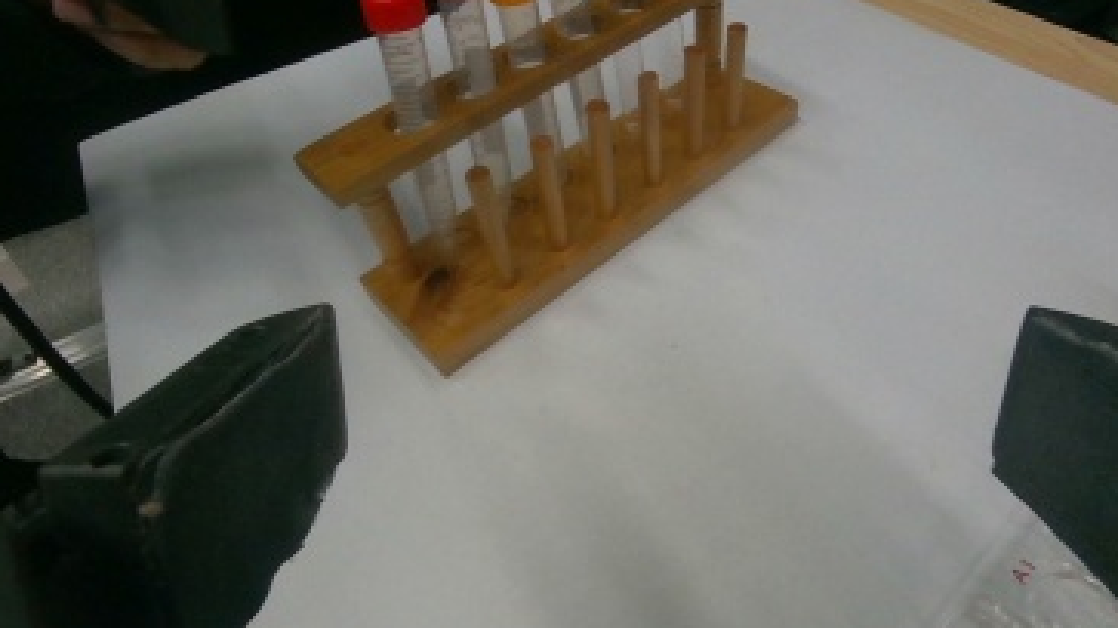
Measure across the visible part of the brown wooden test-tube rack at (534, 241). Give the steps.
Physical span ~ 19.0 cm
Edges: (386, 254), (743, 59)
Span in pixels = sqrt((743 - 386)**2 + (254 - 59)**2) = 407 px
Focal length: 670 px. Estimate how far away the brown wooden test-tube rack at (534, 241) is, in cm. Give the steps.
Depth = focal length * physical span / span in pixels = 670 * 19.0 / 407 = 31.3 cm
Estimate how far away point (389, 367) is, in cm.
28.7
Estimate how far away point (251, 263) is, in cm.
34.4
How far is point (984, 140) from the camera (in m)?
0.35
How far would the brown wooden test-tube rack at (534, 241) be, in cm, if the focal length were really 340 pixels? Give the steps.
Depth = focal length * physical span / span in pixels = 340 * 19.0 / 407 = 15.9 cm
